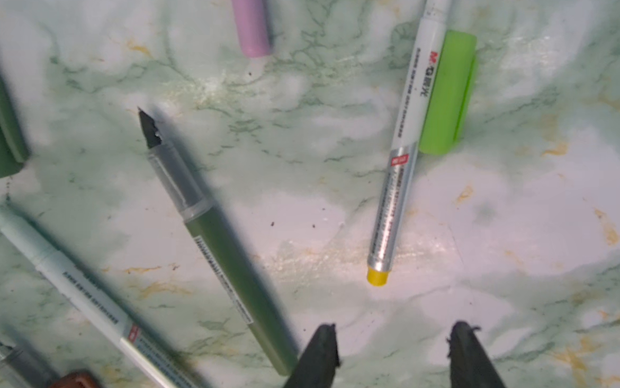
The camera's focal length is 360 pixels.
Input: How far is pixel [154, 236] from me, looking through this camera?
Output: Roughly 18.0 centimetres.
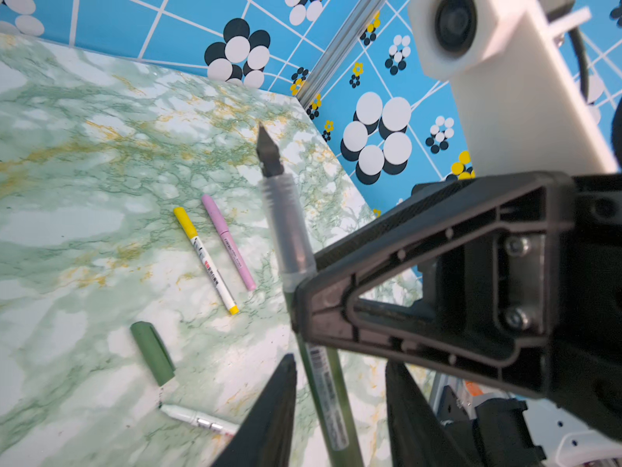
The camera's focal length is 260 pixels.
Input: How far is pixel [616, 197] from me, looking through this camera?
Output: Roughly 6.1 centimetres.
